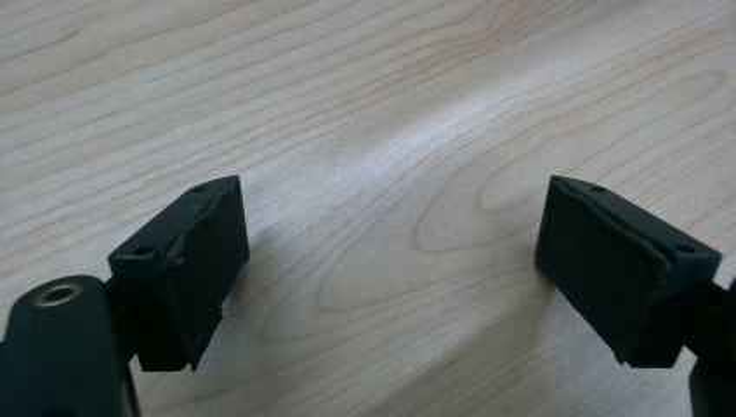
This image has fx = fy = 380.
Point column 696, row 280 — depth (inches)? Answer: 2.5
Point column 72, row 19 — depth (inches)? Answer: 5.6
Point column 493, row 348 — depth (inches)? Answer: 3.8
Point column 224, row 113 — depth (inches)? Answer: 4.9
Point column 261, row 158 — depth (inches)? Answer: 4.7
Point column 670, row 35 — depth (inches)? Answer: 5.5
